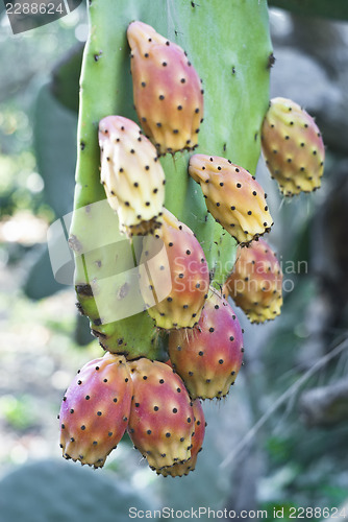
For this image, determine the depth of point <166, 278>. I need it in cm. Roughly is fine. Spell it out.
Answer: Fifty-two centimetres.
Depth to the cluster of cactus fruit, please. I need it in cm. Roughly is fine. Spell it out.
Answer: Fifty-two centimetres.
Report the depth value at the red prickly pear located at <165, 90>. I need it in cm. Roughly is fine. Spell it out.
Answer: Fifty-two centimetres.
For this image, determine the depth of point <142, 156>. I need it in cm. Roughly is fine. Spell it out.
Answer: Forty-nine centimetres.
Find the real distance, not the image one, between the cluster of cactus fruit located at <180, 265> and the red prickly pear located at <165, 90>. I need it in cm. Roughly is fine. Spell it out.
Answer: Ten centimetres.
